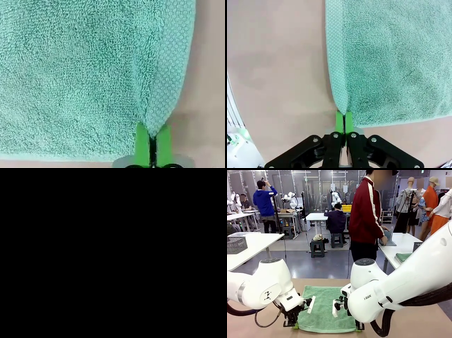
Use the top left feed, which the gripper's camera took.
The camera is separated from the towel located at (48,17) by 14.8 cm.
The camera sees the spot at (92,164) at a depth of 18.2 cm.
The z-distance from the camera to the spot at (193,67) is 14.6 cm.
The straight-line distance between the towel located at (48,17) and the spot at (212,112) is 11.7 cm.
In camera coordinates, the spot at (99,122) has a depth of 16.8 cm.
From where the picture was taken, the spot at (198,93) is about 15.1 cm away.
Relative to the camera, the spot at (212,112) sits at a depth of 15.3 cm.
